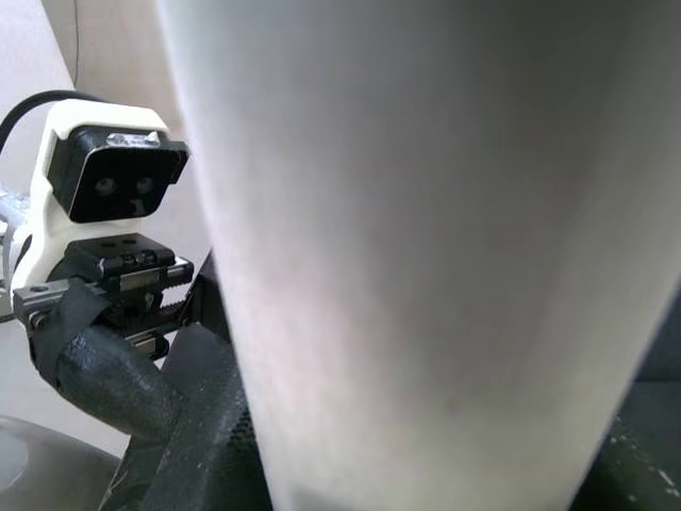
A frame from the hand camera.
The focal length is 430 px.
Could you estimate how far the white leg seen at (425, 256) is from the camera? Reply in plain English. Measured from the camera, the white leg seen at (425, 256) is 1.8 in away.
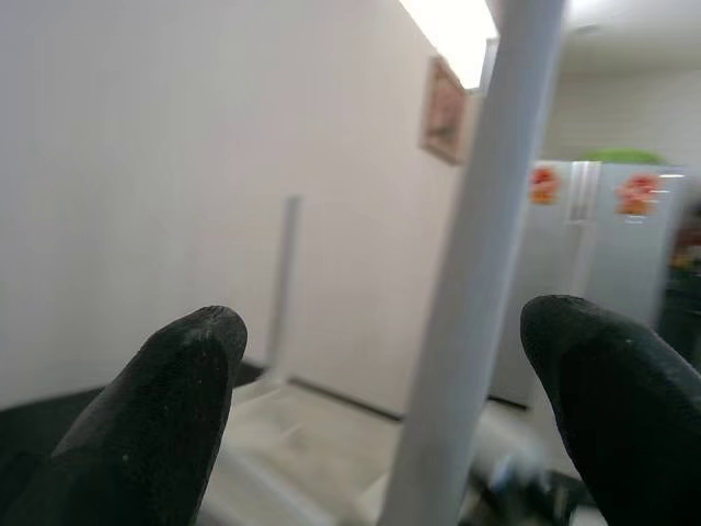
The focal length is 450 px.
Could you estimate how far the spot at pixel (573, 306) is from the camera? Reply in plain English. Measured from the camera, the spot at pixel (573, 306) is 3.4 in away.
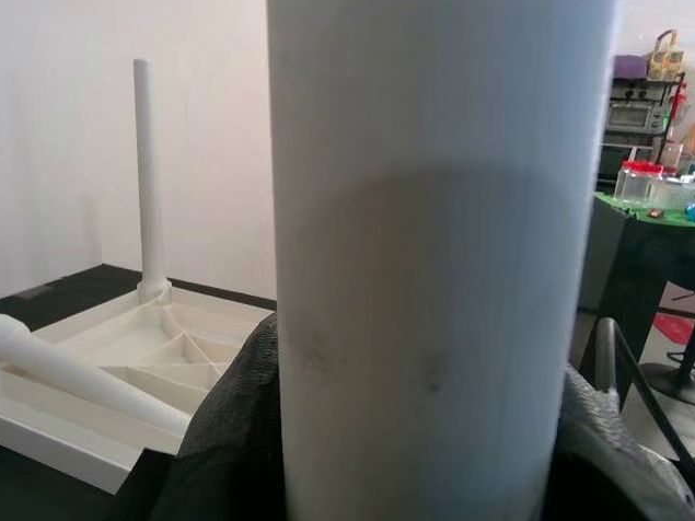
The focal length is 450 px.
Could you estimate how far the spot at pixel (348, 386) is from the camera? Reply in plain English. Measured from the camera, the spot at pixel (348, 386) is 2.5 in away.
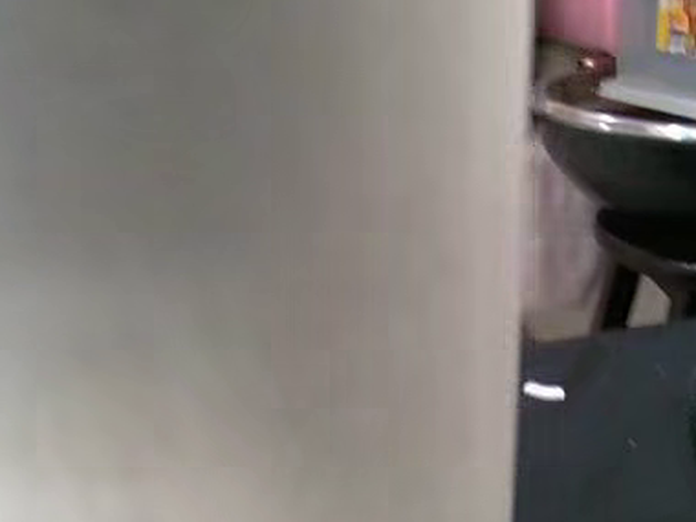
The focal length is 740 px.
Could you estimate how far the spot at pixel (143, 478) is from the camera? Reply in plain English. Measured from the camera, the spot at pixel (143, 478) is 1.9 in away.
